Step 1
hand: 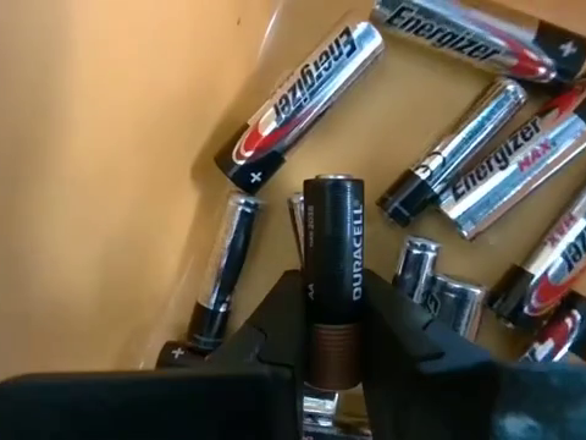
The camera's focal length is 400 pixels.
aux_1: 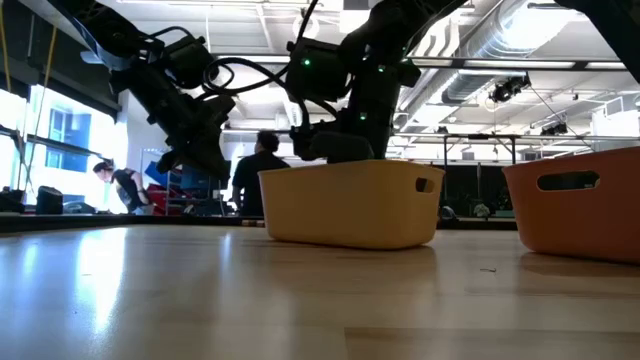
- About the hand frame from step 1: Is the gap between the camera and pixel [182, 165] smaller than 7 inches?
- yes
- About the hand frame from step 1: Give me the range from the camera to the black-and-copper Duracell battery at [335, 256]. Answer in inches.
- 3.3 inches
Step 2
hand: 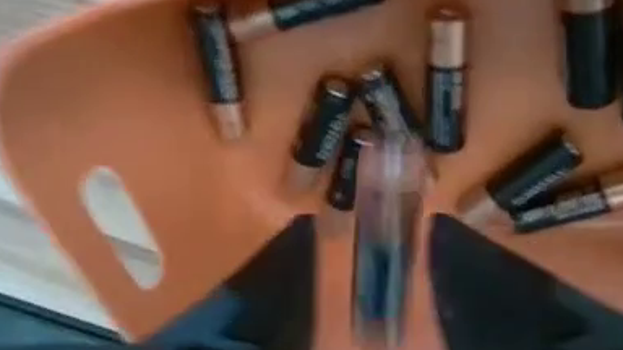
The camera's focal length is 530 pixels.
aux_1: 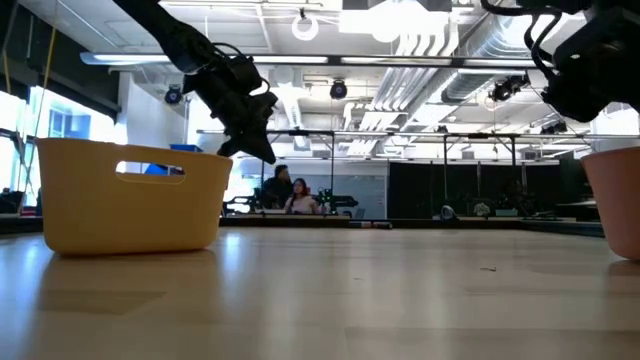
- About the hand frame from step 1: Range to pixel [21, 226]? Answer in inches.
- 4.4 inches
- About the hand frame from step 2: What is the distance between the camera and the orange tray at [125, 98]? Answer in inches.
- 6.3 inches
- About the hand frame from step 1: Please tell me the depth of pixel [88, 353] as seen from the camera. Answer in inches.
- 4.6 inches
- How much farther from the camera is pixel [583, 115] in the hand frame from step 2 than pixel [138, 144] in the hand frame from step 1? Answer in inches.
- 2.4 inches
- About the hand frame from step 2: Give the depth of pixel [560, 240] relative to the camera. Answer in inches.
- 7.8 inches
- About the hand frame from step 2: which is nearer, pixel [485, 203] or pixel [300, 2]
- pixel [300, 2]
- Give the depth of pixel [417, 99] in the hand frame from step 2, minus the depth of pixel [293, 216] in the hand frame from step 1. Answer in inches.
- 2.9 inches
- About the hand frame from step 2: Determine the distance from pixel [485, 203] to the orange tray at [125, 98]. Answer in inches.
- 5.0 inches
